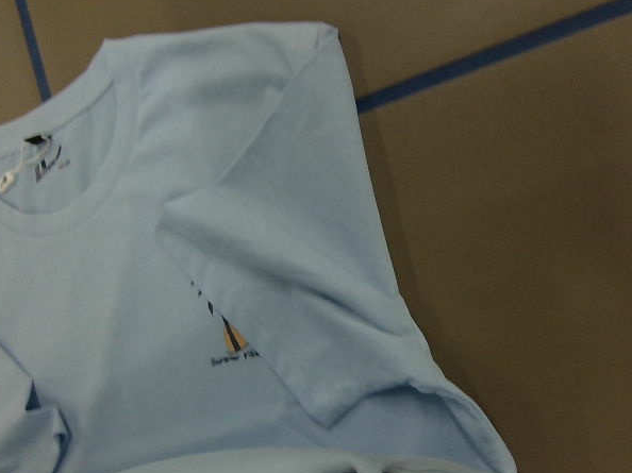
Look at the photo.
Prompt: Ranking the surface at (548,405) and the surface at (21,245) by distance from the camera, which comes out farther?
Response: The surface at (21,245)

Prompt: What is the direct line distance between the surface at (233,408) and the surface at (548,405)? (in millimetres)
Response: Around 198 mm

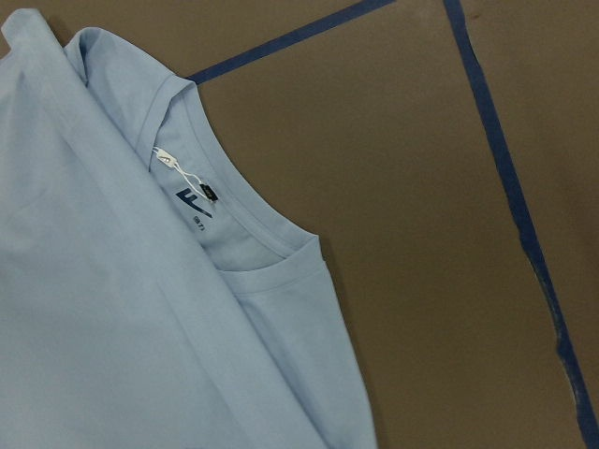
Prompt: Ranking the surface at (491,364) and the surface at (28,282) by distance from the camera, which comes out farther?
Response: The surface at (28,282)

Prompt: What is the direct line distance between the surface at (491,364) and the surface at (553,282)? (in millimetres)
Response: Around 63 mm

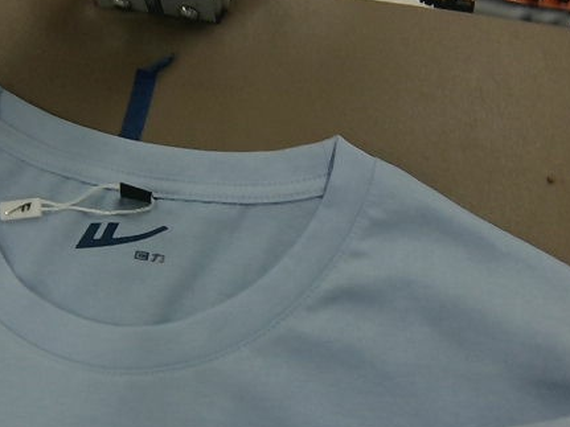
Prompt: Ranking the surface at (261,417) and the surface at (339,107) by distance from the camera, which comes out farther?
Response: The surface at (339,107)

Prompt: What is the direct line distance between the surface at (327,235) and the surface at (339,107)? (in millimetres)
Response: Around 61 mm

